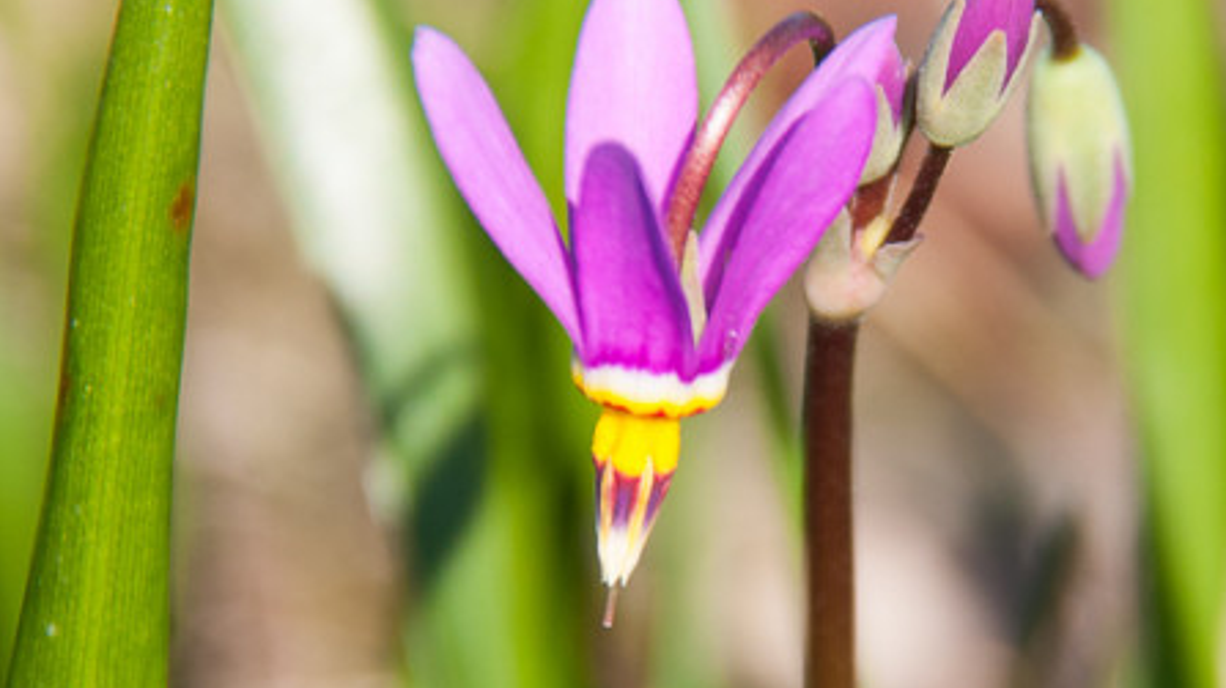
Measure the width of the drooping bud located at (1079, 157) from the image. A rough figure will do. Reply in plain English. 4 mm
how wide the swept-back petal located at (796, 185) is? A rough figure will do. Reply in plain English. Roughly 4 mm.
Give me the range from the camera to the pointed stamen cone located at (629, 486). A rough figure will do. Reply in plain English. The camera is 135 mm from the pointed stamen cone located at (629, 486).
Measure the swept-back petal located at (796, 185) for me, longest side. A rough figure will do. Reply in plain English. About 15 mm, I think.
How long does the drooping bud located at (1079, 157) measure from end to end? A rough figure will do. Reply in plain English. I make the drooping bud located at (1079, 157) about 11 mm.
